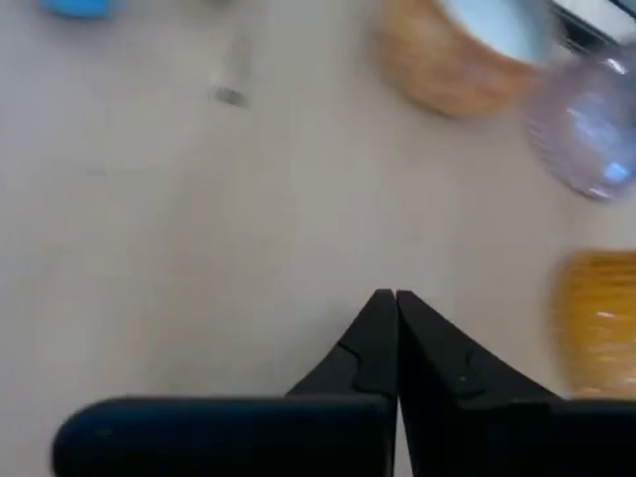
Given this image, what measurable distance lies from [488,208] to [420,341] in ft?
0.313

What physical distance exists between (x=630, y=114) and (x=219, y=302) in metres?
0.220

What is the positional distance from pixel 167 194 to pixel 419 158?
0.546ft

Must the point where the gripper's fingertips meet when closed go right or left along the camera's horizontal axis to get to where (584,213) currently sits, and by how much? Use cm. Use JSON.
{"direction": "right", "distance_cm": 9.4}

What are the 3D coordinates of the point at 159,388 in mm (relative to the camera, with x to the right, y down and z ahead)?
(-80, 77, 227)

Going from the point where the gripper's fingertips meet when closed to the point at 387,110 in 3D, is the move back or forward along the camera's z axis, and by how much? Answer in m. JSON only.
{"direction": "forward", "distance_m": 0.047}

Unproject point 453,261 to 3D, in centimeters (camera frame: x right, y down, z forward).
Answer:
(4.7, 0.8, 14.4)

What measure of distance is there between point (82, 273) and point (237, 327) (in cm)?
8.4

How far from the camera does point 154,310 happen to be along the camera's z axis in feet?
0.782

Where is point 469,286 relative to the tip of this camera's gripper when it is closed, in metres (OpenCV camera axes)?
(0.031, -0.001, 0.034)

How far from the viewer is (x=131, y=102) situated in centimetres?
27.3

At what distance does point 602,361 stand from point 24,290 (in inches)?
9.84

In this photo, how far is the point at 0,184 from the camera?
233 millimetres

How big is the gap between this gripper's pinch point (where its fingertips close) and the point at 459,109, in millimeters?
79

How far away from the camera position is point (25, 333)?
0.707 ft

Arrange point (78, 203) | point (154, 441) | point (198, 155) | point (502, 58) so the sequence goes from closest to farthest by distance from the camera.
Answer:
point (154, 441) < point (502, 58) < point (78, 203) < point (198, 155)

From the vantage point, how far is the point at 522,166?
0.553ft

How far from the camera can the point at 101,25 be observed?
283mm

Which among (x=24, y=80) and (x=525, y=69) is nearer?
(x=525, y=69)

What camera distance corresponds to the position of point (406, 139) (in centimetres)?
15.3

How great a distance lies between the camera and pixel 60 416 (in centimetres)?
20.9

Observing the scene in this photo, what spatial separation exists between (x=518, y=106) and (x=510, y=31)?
5.2cm

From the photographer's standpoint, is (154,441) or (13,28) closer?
(154,441)

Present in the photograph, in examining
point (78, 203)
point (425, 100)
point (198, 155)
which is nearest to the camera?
point (425, 100)

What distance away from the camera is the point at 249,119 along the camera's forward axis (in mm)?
300

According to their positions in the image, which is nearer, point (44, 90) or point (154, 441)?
point (154, 441)

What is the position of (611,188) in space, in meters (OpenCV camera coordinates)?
(0.129, -0.022, 0.177)
